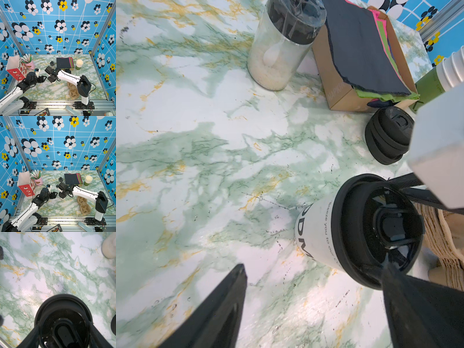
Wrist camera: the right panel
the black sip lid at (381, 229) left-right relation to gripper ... Right
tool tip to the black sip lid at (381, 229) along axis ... 2.0in
